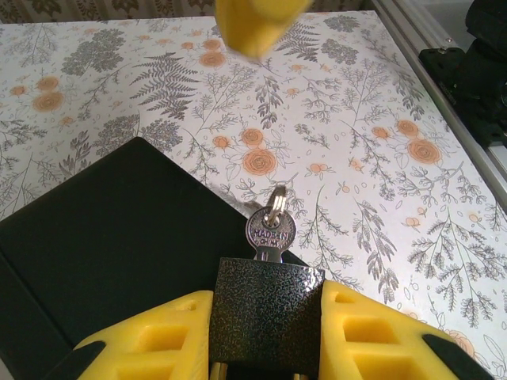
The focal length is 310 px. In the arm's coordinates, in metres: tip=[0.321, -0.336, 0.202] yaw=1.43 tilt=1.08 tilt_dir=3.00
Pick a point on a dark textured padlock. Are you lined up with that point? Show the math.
Dark textured padlock: pixel (267, 313)
Where the gripper would land if lowered straight down: (262, 303)
Error right in the picture: about 0.002 m
Error up in the picture: about -0.005 m
Picture right, in the arm's axes = (cos(yaw), sin(yaw)) = (cos(1.43), sin(1.43)) = (0.140, 0.990)
Picture up, in the arm's axes = (-sin(yaw), cos(yaw)) = (-0.990, 0.140)
Move = error right * picture right + error up * picture up = 0.002 * (0.140, 0.990) + (-0.005) * (-0.990, 0.140) = (0.005, 0.001) m
New position = tip + move = (0.321, -0.336) + (0.005, 0.001) = (0.326, -0.335) m
Length of the move = sqrt(0.005^2 + 0.001^2) = 0.005 m
Lined up (within 0.02 m)? 0.005 < 0.02, so yes
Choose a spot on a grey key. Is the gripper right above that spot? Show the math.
Grey key: pixel (270, 232)
Where the gripper would land if lowered straight down: (262, 303)
Error right in the picture: about 0.003 m
Error up in the picture: about 0.020 m
Picture right, in the arm's axes = (cos(yaw), sin(yaw)) = (cos(1.43), sin(1.43)) = (0.140, 0.990)
Picture up, in the arm's axes = (-sin(yaw), cos(yaw)) = (-0.990, 0.140)
Move = error right * picture right + error up * picture up = 0.003 * (0.140, 0.990) + 0.020 * (-0.990, 0.140) = (-0.019, 0.006) m
New position = tip + move = (0.321, -0.336) + (-0.019, 0.006) = (0.302, -0.330) m
Length of the move = sqrt((-0.019)^2 + 0.006^2) = 0.01992 m
Lined up (within 0.02 m)? 0.01992 < 0.02, so yes
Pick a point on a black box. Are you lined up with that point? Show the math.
Black box: pixel (104, 237)
Where the gripper would land if lowered straight down: (262, 303)
Error right in the picture: about -0.060 m
Error up in the picture: about 0.028 m
Picture right, in the arm's axes = (cos(yaw), sin(yaw)) = (cos(1.43), sin(1.43)) = (0.140, 0.990)
Picture up, in the arm's axes = (-sin(yaw), cos(yaw)) = (-0.990, 0.140)
Move = error right * picture right + error up * picture up = -0.060 * (0.140, 0.990) + 0.028 * (-0.990, 0.140) = (-0.036, -0.055) m
New position = tip + move = (0.321, -0.336) + (-0.036, -0.055) = (0.285, -0.391) m
Length of the move = sqrt((-0.036)^2 + (-0.055)^2) = 0.066 m
Lined up (within 0.02 m)? 0.066 >= 0.02, so no
